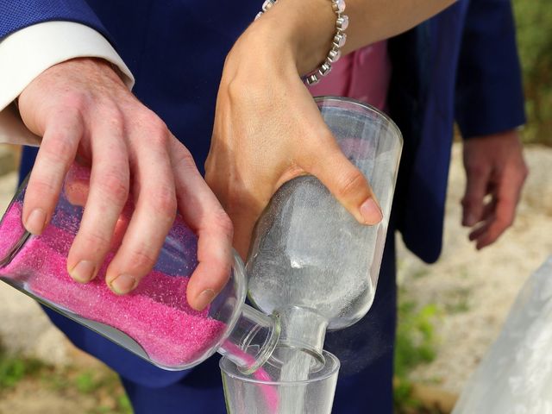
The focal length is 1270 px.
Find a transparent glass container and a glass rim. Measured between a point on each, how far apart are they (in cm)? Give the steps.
Transparent glass container: pixel (326, 234), depth ≈ 71.8 cm
Glass rim: pixel (300, 382), depth ≈ 66.8 cm
Difference across the image ≈ 7.8 cm
Depth difference = 71.8 − 66.8 = 5.0 cm
Distance = √(difference across the image² + depth difference²) = √(7.8² + 5.0²) = 9.3 cm
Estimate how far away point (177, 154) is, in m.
0.679
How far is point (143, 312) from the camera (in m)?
0.664
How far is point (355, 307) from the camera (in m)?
0.735
